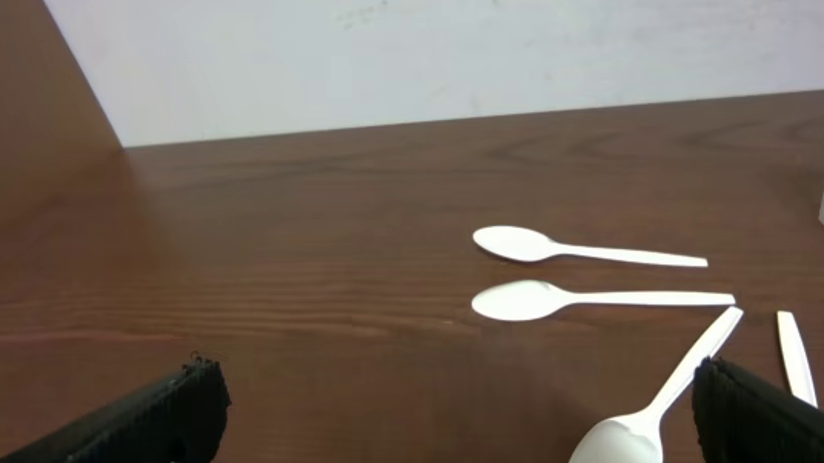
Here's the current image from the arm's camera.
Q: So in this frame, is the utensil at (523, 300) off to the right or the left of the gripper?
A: Right
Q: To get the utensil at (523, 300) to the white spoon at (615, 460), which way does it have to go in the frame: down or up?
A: Down
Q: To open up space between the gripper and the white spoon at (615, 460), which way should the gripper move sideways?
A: Left
